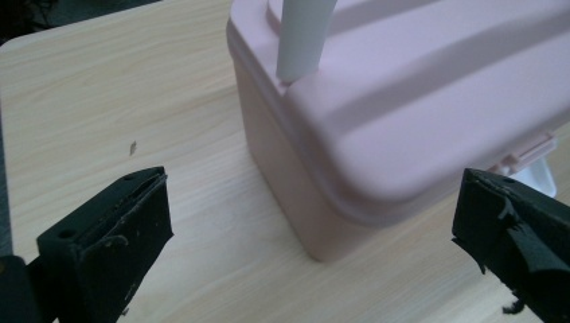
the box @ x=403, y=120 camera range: 5.3 inches
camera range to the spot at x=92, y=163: 11.0 inches
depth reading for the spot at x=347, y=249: 8.9 inches
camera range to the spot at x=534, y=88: 5.8 inches
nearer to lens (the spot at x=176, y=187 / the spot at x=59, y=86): the spot at x=176, y=187
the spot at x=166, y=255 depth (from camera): 9.5 inches
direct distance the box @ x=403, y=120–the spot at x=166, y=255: 8.3 inches
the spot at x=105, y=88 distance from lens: 12.7 inches
